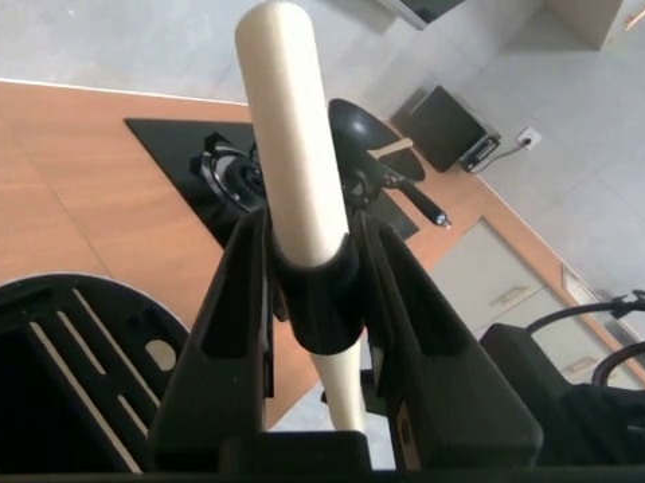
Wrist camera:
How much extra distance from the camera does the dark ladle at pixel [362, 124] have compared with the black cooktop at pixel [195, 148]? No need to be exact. approx. 33 cm
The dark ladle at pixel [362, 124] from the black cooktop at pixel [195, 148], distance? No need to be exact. approx. 47 cm
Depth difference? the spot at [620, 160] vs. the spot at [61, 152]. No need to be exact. approx. 139 cm
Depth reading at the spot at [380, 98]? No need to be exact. approx. 162 cm
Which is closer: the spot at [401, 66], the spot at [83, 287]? the spot at [83, 287]
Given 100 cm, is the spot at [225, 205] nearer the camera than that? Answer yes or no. yes
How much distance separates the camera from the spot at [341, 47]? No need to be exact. approx. 117 cm
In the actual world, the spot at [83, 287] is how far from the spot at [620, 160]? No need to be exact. approx. 221 cm
